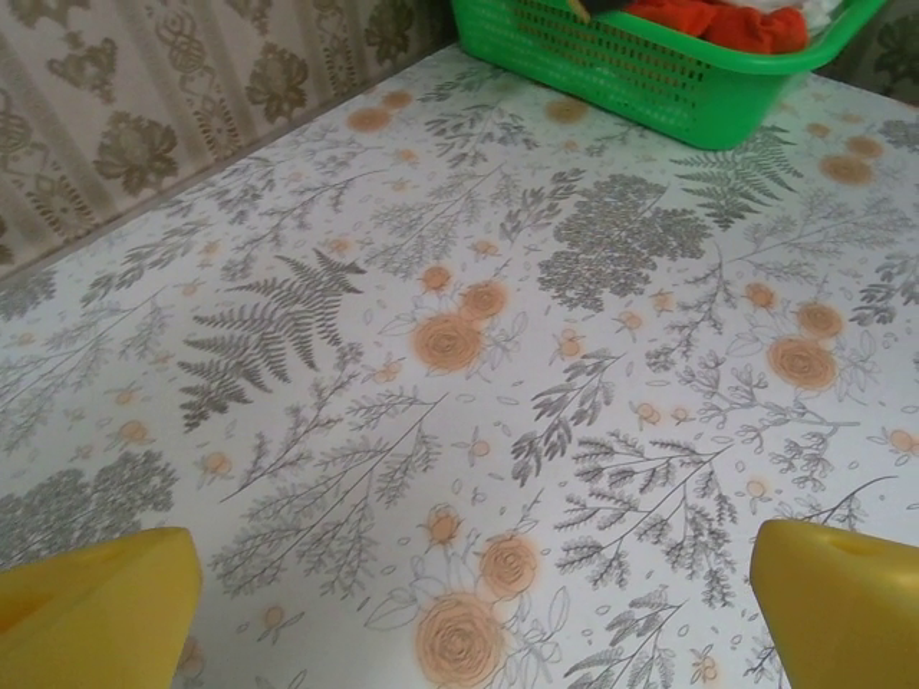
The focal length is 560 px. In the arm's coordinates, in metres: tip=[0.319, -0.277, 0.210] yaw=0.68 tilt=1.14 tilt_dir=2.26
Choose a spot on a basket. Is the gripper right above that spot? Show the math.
Basket: pixel (697, 92)
Going straight down, the gripper lands: below the image
Gap right in the image ≈ 0.172 m
Gap up in the image ≈ 0.386 m
Image right, in the arm's axes = (cos(yaw), sin(yaw)) = (cos(0.68), sin(0.68)) = (0.778, 0.629)
Image up, in the arm's axes = (-sin(yaw), cos(yaw)) = (-0.629, 0.778)
Move = gap right × image right + gap up × image up = 0.172 × (0.778, 0.629) + 0.386 × (-0.629, 0.778) = (-0.109, 0.408) m
Goal = tip + move = (0.319, -0.277) + (-0.109, 0.408) = (0.210, 0.131) m
Distance to move = √((-0.109)² + 0.408²) = 0.422 m
Lined up (within 0.02 m)? 0.422 ≥ 0.02, so no
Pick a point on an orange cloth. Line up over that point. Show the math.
Orange cloth: pixel (744, 29)
Going straight down, the gripper lands: below the image
Gap right in the image ≈ 0.189 m
Gap up in the image ≈ 0.378 m
Image right, in the arm's axes = (cos(yaw), sin(yaw)) = (cos(0.68), sin(0.68)) = (0.778, 0.629)
Image up, in the arm's axes = (-sin(yaw), cos(yaw)) = (-0.629, 0.778)
Move = gap right × image right + gap up × image up = 0.189 × (0.778, 0.629) + 0.378 × (-0.629, 0.778) = (-0.091, 0.413) m
Goal = tip + move = (0.319, -0.277) + (-0.091, 0.413) = (0.228, 0.136) m
Distance to move = √((-0.091)² + 0.413²) = 0.423 m
Lined up before moving (within 0.02 m)? 0.423 ≥ 0.02, so no
